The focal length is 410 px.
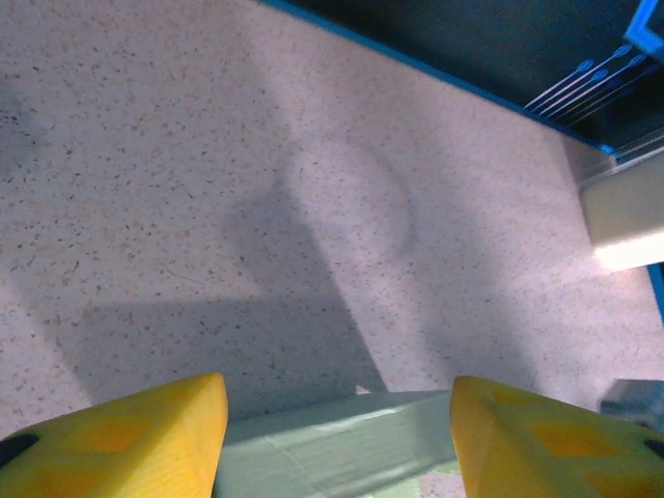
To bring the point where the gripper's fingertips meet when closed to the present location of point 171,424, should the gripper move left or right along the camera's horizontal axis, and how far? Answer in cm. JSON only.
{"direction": "left", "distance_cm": 2.8}

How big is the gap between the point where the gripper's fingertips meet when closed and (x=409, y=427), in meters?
0.144

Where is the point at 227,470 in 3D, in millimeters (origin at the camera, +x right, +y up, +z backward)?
(-44, -93, -168)

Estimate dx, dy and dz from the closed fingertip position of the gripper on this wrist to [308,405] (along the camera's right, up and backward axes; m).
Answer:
(-0.019, -0.084, -0.212)

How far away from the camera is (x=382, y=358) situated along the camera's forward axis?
0.351m

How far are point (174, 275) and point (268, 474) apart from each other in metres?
0.160

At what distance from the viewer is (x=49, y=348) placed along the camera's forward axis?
237 mm

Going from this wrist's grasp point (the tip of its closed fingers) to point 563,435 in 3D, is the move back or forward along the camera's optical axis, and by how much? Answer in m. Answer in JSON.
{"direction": "back", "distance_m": 0.025}

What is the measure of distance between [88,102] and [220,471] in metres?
0.268

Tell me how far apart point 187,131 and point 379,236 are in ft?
0.633

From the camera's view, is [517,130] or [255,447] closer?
[255,447]

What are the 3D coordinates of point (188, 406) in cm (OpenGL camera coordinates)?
(-2.6, -2.9, -7.3)

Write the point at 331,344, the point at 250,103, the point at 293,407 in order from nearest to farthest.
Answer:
the point at 293,407, the point at 331,344, the point at 250,103

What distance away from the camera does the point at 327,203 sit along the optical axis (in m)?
0.370

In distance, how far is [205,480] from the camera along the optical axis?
0.266ft

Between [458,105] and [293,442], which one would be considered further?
[458,105]

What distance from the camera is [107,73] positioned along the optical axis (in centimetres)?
30.4

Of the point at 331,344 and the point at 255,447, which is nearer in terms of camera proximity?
the point at 255,447

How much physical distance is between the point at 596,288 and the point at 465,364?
0.957ft

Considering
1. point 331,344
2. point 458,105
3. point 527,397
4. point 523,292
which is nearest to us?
point 527,397

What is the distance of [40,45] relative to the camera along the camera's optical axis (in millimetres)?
286

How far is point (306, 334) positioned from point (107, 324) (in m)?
0.141

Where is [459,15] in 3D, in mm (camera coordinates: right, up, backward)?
(150, 275, -471)

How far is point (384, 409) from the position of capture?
0.707 ft

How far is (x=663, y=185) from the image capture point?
0.518 meters

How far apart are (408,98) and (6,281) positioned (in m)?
0.417

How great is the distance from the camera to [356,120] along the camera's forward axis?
420mm
